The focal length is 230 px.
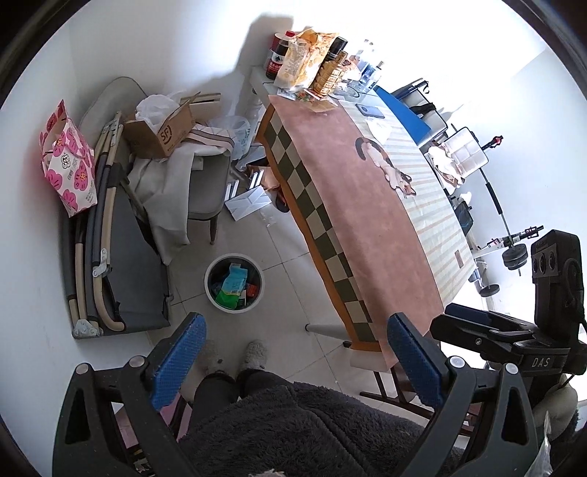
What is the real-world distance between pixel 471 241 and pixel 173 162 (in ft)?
9.530

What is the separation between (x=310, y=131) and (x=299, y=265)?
0.806 meters

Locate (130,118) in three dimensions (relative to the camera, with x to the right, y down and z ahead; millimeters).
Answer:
(-504, -395, 464)

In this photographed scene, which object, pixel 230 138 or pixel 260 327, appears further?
pixel 260 327

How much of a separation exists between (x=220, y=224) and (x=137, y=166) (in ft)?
2.069

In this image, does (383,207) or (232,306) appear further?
(232,306)

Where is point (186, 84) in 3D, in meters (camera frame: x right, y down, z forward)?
(-0.428, -0.638, 0.635)

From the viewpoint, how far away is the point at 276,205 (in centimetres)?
136.0

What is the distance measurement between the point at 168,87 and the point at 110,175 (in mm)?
487

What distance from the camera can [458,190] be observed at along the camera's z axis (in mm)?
2086

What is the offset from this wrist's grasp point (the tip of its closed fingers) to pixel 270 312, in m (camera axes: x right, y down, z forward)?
(-0.131, 0.309, 1.025)

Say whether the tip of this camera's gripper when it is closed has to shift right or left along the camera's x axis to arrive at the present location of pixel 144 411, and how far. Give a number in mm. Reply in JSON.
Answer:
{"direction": "left", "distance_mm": 47}

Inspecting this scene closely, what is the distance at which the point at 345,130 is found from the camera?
71.3 centimetres

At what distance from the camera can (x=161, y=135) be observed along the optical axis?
53.2 centimetres

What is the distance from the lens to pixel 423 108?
3.610 feet

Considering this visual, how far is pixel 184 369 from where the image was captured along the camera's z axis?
8.6 centimetres

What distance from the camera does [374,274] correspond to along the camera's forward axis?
1.859 feet

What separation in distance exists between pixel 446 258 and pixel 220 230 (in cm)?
110.0

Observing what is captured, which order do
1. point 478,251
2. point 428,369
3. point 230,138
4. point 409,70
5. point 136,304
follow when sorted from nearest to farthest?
point 428,369, point 136,304, point 230,138, point 409,70, point 478,251

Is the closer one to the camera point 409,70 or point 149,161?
point 149,161

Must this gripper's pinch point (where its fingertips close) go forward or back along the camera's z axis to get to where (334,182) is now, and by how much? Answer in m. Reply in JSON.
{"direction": "forward", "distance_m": 0.479}

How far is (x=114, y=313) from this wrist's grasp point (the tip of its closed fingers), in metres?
0.530

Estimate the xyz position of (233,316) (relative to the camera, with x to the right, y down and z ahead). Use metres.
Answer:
(-0.313, 0.346, 1.077)

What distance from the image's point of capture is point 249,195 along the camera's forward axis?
128.0 cm

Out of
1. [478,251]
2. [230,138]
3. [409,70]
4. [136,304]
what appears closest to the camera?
[136,304]

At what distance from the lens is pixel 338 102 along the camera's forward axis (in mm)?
764

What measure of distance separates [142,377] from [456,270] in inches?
38.84
